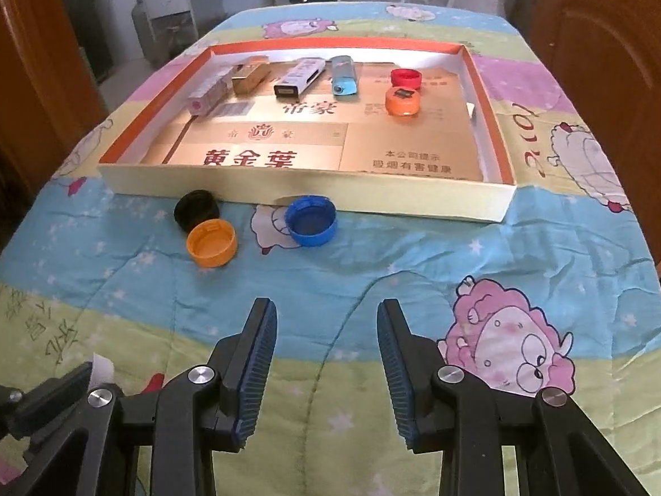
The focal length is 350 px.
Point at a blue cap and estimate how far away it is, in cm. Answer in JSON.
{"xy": [311, 220], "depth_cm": 21.2}
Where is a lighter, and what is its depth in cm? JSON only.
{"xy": [343, 76], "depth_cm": 31.3}
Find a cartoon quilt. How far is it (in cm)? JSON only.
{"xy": [505, 283], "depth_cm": 17.7}
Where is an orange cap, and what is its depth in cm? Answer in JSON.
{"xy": [402, 101], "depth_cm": 27.2}
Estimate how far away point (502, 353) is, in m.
0.15
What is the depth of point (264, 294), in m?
0.18
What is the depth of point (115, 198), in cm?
24.9
